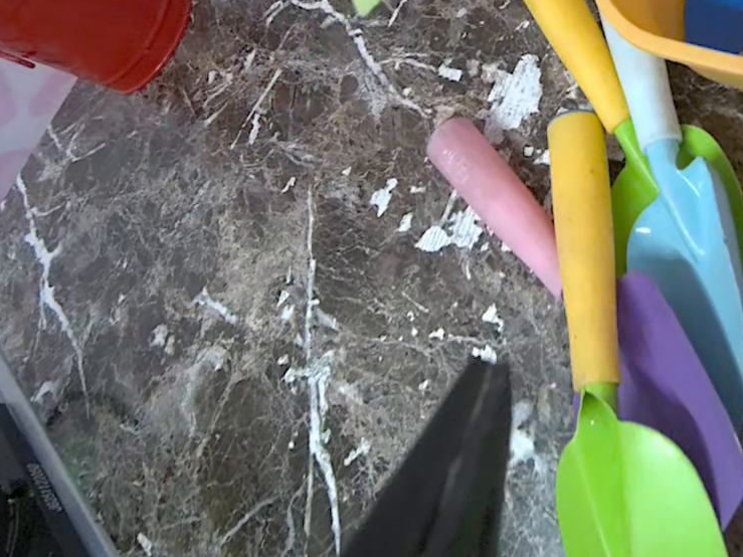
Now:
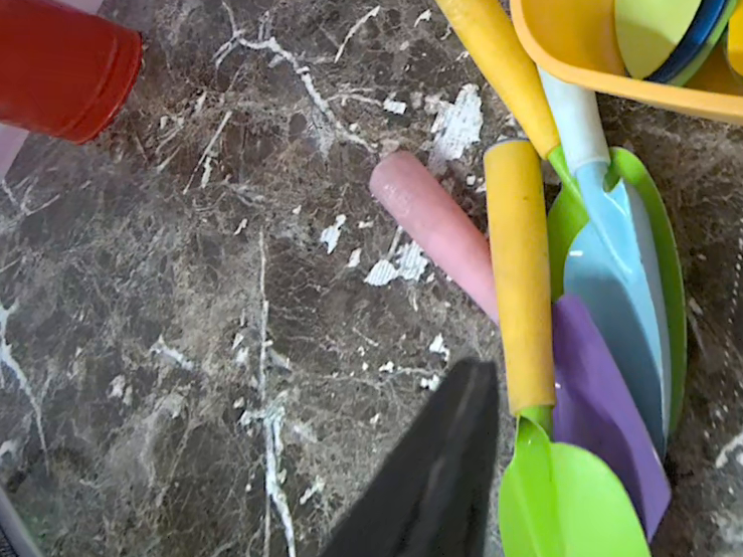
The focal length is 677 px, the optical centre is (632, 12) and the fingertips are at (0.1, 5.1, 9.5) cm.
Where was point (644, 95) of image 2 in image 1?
[735, 69]
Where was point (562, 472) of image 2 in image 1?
[629, 451]
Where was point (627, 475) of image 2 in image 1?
[700, 458]
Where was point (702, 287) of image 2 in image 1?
out of view
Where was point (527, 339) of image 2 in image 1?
[592, 314]
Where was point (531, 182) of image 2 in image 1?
[597, 155]
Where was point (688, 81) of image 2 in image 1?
out of view
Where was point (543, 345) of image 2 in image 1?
[608, 322]
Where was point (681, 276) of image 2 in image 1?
out of view
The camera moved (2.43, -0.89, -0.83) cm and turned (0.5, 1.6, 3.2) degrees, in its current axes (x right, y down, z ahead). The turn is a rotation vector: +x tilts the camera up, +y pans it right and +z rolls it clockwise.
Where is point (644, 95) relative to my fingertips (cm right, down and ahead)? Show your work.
Same point in image 1: (735, 69)
Lens distortion: small
With the camera's turn undone = (735, 69) rotated by (-0.5, -1.6, -3.2) degrees = (719, 69)
Disparity in x = 719 − 644 = 75 px
Pixels from centre = 719 − 632 = 87 px
Depth = (focal length × move right − pixels from centre × move ahead) / disparity = (677 × 2.43 − 87 × (-0.83)) / 75 = (1645.11 − (-72.21)) / 75 = 1717.32 / 75 = 22.9 cm
Right of the camera ≈ 0.4 cm
Down from the camera ≈ 2.6 cm
Offset = (right, down, depth) − fingertips = (0.4, 2.6, 22.9) − (0.1, 5.1, 9.5) = (0.3, -2.5, 13.4) cm
Between the fingers? no
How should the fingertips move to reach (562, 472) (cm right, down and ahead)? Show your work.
Same point in image 1: (629, 451)
Lens distortion: small
With the camera's turn undone = (629, 451) rotated by (-0.5, -1.6, -3.2) degrees = (635, 459)
Disparity in x = 635 − 562 = 73 px
Pixels from centre = 635 − 632 = 3 px
Depth = (focal length × move right − pixels from centre × move ahead) / disparity = (677 × 2.43 − 3 × (-0.83)) / 73 = (1645.11 − (-2.49)) / 73 = 1647.6 / 73 = 22.6 cm
Right of the camera ≈ -2.3 cm
Down from the camera ≈ 14.3 cm
Offset = (right, down, depth) − fingertips = (-2.3, 14.3, 22.6) − (0.1, 5.1, 9.5) = (-2.4, 9.2, 13.1) cm
Between the fingers? no
